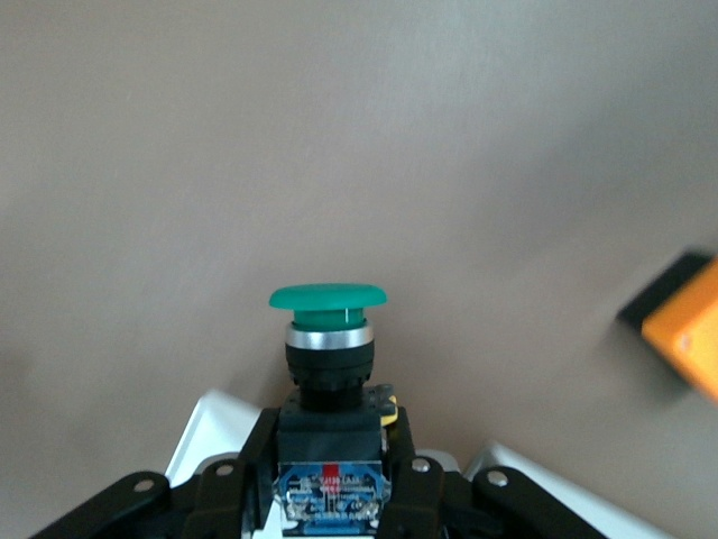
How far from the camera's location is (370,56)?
29.6 centimetres

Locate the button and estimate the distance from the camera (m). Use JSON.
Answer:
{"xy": [328, 349], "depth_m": 0.135}

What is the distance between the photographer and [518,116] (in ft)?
0.992

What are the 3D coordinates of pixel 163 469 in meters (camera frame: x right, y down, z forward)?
(-0.164, 0.165, 0.357)

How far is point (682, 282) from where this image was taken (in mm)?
318

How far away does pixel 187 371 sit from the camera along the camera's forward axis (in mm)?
343

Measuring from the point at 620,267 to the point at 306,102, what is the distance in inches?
10.22

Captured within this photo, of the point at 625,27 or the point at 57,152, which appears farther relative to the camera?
the point at 57,152

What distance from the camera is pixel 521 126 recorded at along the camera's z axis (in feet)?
0.997

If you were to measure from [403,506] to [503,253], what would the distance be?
0.255 meters

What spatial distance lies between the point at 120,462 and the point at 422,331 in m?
0.271

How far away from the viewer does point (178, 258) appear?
32.6cm

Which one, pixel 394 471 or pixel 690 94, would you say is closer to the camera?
pixel 394 471

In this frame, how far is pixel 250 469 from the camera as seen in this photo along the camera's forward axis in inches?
4.76

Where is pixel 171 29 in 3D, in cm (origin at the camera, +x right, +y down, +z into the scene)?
(-13.0, -16.5, 29.4)

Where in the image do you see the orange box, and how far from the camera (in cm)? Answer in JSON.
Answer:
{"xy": [684, 336], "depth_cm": 26.6}

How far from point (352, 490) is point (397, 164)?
9.10 inches

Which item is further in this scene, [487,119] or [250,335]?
[250,335]

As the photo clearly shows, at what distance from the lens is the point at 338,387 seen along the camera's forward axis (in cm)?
13.6
